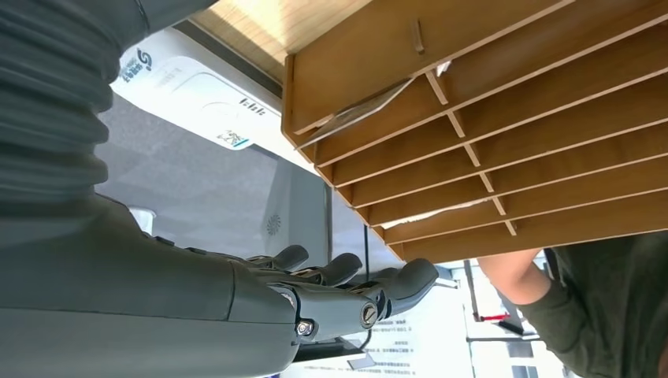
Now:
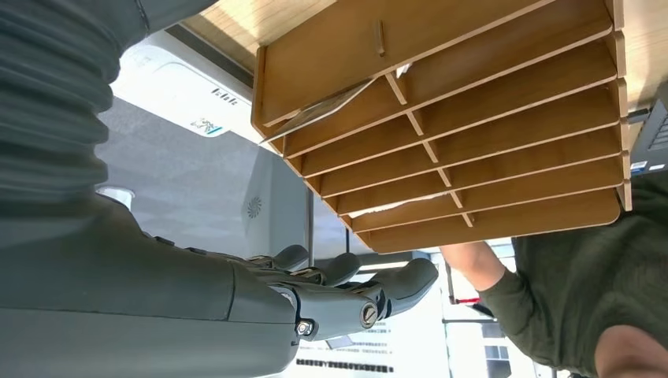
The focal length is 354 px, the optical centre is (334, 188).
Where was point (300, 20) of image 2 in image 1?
[330, 25]
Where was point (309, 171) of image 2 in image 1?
[340, 180]
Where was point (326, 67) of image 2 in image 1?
[360, 70]
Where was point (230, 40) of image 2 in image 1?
[258, 49]
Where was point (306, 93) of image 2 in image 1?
[339, 98]
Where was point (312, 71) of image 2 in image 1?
[345, 75]
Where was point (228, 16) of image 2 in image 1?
[256, 25]
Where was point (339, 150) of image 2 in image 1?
[373, 158]
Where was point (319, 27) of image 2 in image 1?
[350, 30]
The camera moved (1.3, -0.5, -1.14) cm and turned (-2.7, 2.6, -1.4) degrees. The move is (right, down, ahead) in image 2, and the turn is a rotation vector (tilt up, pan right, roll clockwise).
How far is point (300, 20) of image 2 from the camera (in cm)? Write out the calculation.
Same point in image 1: (330, 25)
Lens distortion: small
Corrected for the turn = (330, 25) rotated by (2.7, -2.6, 1.4) degrees = (318, 4)
Parallax in x = 318 − 300 = 18 px
Pixels from centre = 318 − 334 = -16 px
Depth = (focal length × move right − pixels from centre × move ahead) / parallax = (354 × 1.3 − (-16) × (-1.14)) / 18 = (460.2 − 18.24) / 18 = 441.96 / 18 = 24.6 cm
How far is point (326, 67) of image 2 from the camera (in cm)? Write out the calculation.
Same point in image 1: (360, 70)
Lens distortion: small
Corrected for the turn = (360, 70) rotated by (2.7, -2.6, 1.4) degrees = (347, 52)
Parallax in x = 347 − 326 = 21 px
Pixels from centre = 347 − 334 = 13 px
Depth = (focal length × move right − pixels from centre × move ahead) / parallax = (354 × 1.3 − 13 × (-1.14)) / 21 = (460.2 − (-14.82)) / 21 = 475.02 / 21 = 22.6 cm
